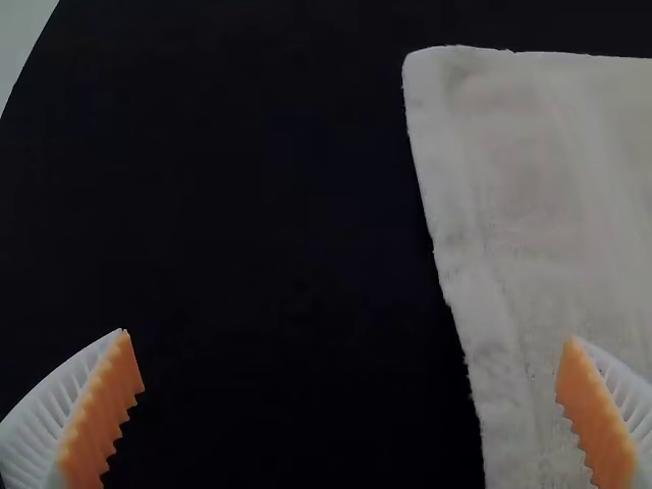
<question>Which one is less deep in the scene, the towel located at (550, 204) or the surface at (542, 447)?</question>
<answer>The surface at (542, 447) is closest.</answer>
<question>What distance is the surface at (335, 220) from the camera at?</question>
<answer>About 210 mm.</answer>
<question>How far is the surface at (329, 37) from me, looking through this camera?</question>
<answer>Approximately 267 mm.</answer>
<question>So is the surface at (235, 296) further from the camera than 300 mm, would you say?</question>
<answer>nope</answer>
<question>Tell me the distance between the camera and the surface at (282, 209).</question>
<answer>Approximately 214 mm.</answer>
